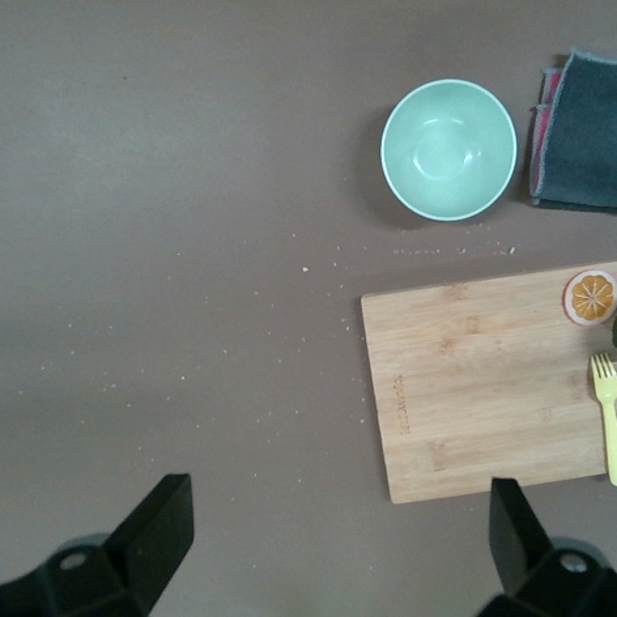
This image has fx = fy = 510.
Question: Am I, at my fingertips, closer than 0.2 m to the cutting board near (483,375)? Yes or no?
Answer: No.

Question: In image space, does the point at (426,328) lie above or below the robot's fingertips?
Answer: Above.

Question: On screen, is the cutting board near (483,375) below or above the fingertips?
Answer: Above.

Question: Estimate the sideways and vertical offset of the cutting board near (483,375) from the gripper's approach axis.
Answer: 0.122 m right and 0.056 m down.

